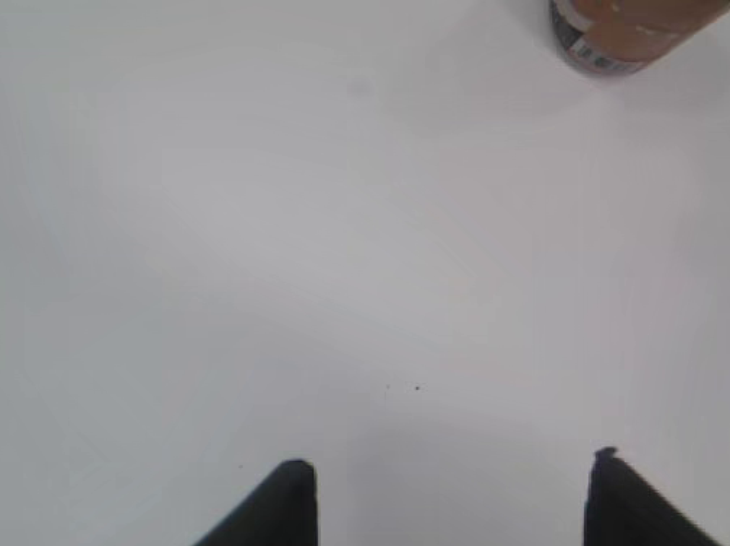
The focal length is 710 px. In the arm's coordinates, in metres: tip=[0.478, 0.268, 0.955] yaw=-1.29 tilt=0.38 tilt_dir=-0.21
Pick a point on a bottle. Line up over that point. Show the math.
Bottle: pixel (610, 36)
Where the gripper would land: (366, 383)
Error right in the picture ≈ 0.088 m
Error up in the picture ≈ 0.136 m
Picture right, in the arm's axes = (cos(yaw), sin(yaw)) = (cos(-1.29), sin(-1.29)) = (0.277, -0.961)
Picture up, in the arm's axes = (-sin(yaw), cos(yaw)) = (0.961, 0.277)
Move = error right × picture right + error up × picture up = 0.088 × (0.277, -0.961) + 0.136 × (0.961, 0.277) = (0.155, -0.047) m
New position = tip + move = (0.478, 0.268) + (0.155, -0.047) = (0.633, 0.221) m
Length of the move = √(0.155² + (-0.047)²) = 0.162 m
Lined up before the move (within 0.02 m)? 0.162 ≥ 0.02, so no
